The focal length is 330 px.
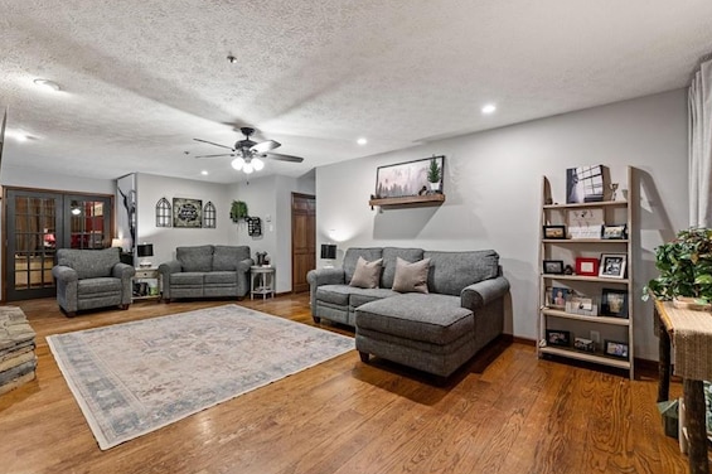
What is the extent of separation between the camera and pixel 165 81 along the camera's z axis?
258 cm

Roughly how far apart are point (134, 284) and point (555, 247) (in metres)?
6.62

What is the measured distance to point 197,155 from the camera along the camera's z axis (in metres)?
5.00

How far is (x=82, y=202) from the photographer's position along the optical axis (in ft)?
21.2

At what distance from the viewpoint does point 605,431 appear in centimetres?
207

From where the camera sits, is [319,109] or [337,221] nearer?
[319,109]

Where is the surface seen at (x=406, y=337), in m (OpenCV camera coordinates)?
(0.41, 0.82, 2.73)

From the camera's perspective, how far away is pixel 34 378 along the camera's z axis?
8.52 ft

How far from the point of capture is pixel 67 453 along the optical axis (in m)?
1.73

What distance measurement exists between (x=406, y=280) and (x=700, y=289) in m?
2.39

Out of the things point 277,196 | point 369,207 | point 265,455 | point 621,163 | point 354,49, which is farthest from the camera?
point 277,196

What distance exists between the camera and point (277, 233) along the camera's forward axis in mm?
6518

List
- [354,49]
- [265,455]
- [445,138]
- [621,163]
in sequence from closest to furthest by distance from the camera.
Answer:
[265,455] → [354,49] → [621,163] → [445,138]

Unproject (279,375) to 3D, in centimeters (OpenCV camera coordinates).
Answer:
(-66, 117, 277)

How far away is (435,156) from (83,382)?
4345 millimetres

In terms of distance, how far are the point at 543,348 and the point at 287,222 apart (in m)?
4.95

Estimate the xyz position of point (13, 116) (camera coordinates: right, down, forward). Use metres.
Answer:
(-3.55, -1.25, 3.23)

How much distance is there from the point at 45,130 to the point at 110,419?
3572 mm

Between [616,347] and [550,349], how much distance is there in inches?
20.2

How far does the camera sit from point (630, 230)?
294cm

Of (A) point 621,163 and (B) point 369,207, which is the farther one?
(B) point 369,207

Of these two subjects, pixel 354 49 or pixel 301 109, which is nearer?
pixel 354 49

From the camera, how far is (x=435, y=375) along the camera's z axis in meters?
2.68
